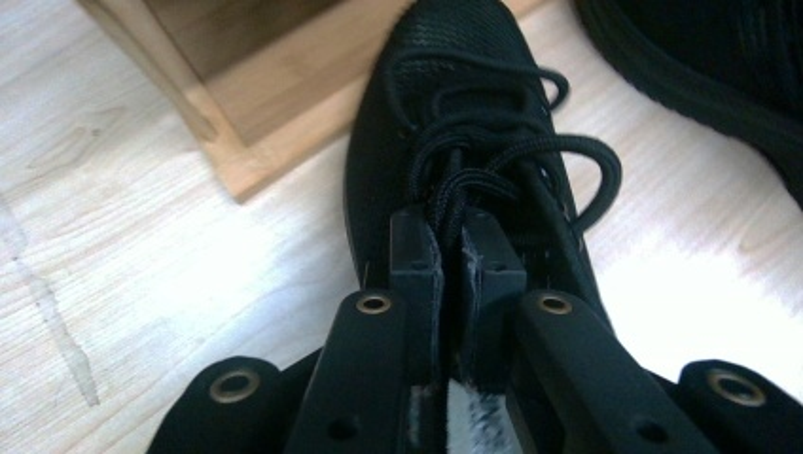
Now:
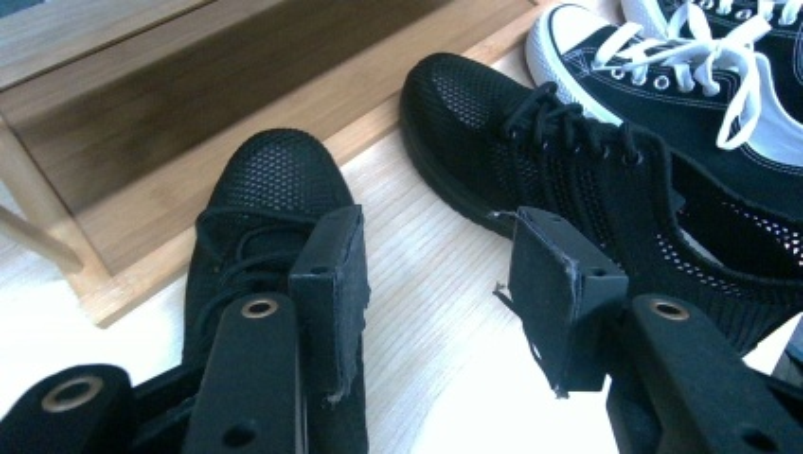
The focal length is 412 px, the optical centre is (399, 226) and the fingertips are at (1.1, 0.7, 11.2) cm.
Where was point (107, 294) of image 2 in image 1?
[243, 165]
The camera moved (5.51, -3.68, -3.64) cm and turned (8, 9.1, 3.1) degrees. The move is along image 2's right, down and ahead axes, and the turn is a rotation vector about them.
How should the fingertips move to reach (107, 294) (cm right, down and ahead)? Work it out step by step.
Match in image 1: (243, 165)
Lens distortion: small
With the camera's turn undone = (243, 165) rotated by (-8, -9.1, -3.1) degrees = (163, 232)
Disparity in y = 232 - 294 = -62 px
Pixels from centre = 232 - 226 = 6 px
Depth = (focal length * move down - pixels from centre * move ahead) / disparity = (412 * (-3.68) - 6 * (-3.64)) / (-62) = (-1516.16 - (-21.84)) / (-62) = -1494.32 / (-62) = 24.1 cm
Right of the camera ≈ -17.3 cm
Down from the camera ≈ 4.1 cm
Offset = (right, down, depth) - fingertips = (-17.3, 4.1, 24.1) - (1.1, 0.7, 11.2) = (-18.4, 3.4, 12.9) cm
Between the fingers? no
